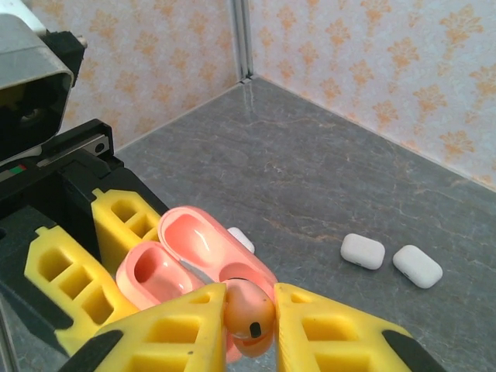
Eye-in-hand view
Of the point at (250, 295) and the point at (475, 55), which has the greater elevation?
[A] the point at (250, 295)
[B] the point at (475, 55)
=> A
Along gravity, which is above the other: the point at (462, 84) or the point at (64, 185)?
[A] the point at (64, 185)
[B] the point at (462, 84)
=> A
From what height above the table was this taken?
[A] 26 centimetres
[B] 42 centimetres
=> B
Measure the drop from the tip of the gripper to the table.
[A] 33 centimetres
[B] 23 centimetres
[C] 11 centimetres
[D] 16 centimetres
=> A
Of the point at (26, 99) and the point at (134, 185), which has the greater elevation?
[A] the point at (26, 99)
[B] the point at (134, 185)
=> A
